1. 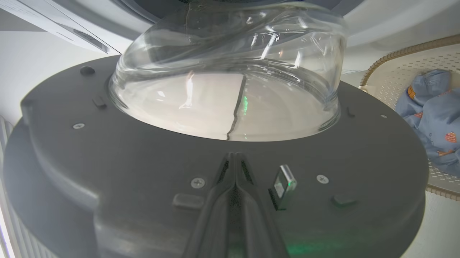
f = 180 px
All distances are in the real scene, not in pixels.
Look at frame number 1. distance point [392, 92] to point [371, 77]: 67 mm
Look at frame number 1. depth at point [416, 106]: 355 mm
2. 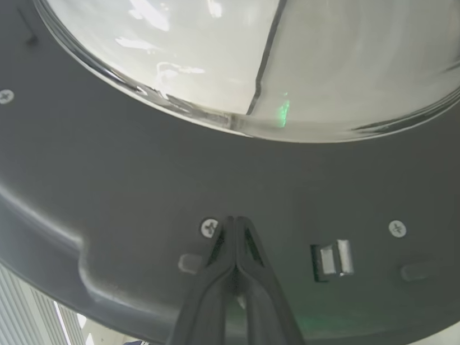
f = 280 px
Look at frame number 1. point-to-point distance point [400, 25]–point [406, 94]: 229 mm
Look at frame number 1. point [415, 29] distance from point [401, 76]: 163 mm
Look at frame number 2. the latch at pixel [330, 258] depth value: 111 mm
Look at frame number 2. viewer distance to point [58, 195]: 103 mm
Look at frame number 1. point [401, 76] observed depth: 348 mm
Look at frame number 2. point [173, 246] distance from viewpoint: 103 mm
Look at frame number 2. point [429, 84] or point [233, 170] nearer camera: Point [233, 170]
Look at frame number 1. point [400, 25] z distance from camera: 221 mm
